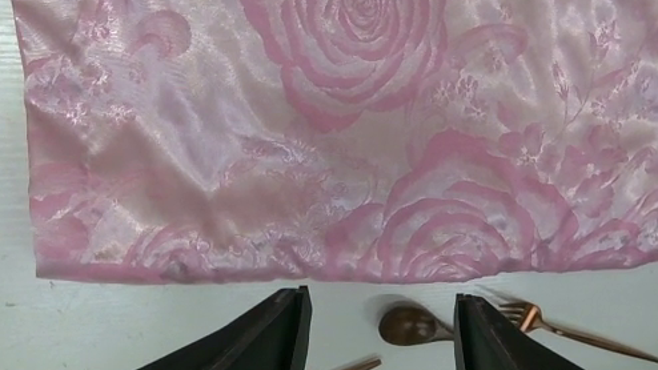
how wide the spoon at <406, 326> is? About 3.1cm, judging by the image.
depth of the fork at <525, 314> 43.0cm or so.
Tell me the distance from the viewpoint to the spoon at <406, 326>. Roughly 38.7cm from the viewpoint.
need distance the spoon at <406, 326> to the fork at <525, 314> 10.7cm or so.
